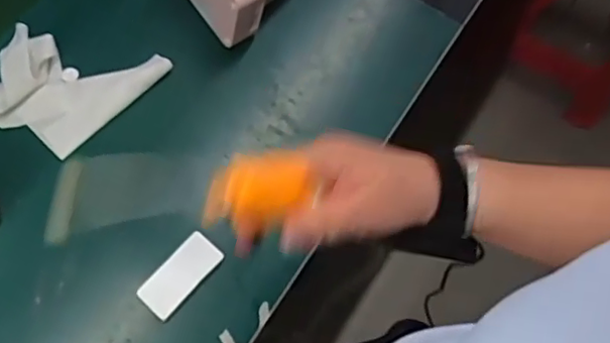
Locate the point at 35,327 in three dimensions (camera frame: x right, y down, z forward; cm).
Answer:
(-27.1, 15.8, 59.7)

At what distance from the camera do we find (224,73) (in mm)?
723

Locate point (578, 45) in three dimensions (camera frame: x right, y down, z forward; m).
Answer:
(0.637, -0.302, 1.613)

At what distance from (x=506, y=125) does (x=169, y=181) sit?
45.68 inches

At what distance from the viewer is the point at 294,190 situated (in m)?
0.41

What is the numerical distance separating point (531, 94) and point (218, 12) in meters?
1.09

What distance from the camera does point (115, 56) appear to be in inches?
27.79

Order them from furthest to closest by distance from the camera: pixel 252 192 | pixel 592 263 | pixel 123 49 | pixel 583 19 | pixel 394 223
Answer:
pixel 583 19 > pixel 123 49 > pixel 394 223 > pixel 252 192 > pixel 592 263

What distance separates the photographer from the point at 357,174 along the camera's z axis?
422 mm

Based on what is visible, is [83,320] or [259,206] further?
[83,320]

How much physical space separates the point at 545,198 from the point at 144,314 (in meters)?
0.38

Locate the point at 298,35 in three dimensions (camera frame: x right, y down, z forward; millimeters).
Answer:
(-9, -165, 760)

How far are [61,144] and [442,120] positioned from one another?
1082 millimetres

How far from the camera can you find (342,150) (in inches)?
16.72

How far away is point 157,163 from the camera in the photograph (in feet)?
2.22

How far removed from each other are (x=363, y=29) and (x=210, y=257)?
13.66 inches

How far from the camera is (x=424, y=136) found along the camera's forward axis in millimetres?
1573

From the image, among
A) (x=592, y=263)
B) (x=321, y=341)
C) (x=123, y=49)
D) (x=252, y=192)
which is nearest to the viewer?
(x=592, y=263)

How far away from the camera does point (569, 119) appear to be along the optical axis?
1.65 meters

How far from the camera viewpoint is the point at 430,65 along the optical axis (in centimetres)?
78.6

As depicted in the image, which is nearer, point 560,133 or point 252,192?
point 252,192

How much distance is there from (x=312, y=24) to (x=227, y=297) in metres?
0.34

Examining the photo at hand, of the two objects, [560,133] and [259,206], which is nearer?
[259,206]
